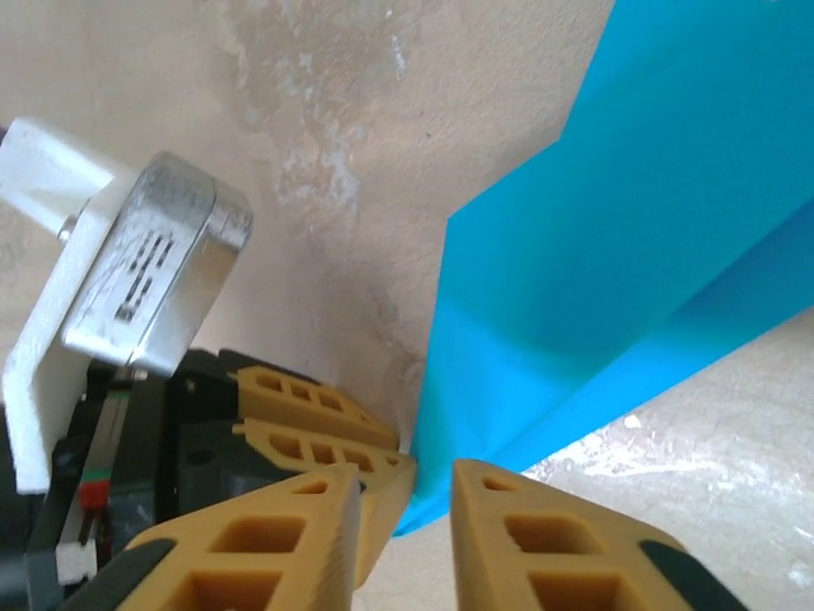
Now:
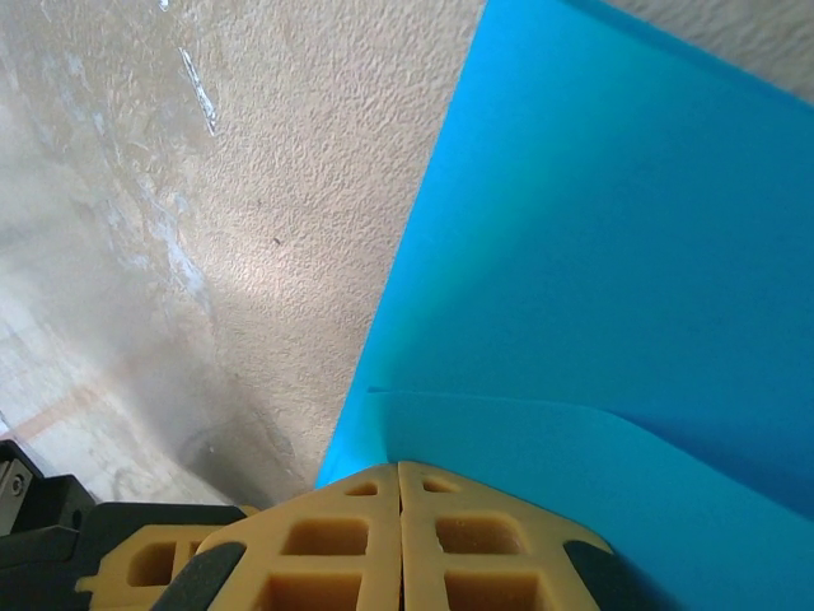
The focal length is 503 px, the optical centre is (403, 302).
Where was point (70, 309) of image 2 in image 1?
hidden
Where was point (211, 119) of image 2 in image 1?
[401, 70]
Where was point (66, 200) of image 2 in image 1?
[247, 162]
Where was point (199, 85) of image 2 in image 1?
[398, 52]
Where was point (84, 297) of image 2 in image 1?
hidden
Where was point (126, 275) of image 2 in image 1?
[282, 209]
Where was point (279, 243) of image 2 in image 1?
[429, 136]
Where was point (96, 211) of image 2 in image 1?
[274, 162]
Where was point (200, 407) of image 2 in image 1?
[313, 316]
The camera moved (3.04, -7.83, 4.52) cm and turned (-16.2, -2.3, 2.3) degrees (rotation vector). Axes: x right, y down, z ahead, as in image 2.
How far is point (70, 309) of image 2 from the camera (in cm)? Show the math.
Same point in image 1: hidden, so can't triangulate
Depth ≈ 17.8 cm
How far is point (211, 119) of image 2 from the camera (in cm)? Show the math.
Same point in image 1: (401, 70)
Lens distortion: small
With the camera's turn undone = (401, 70) rotated by (16.2, 2.3, -2.3) degrees = (409, -135)
Shift in y = -135 - 119 = -254 px
Pixels from centre = -135 - 302 = -437 px
Depth = (focal length × move down - pixels from centre × move ahead) / shift = (503 × (-7.83) - (-437) × 4.52) / (-254) = (-3938.49 - (-1975.24)) / (-254) = -1963.25 / (-254) = 7.7 cm
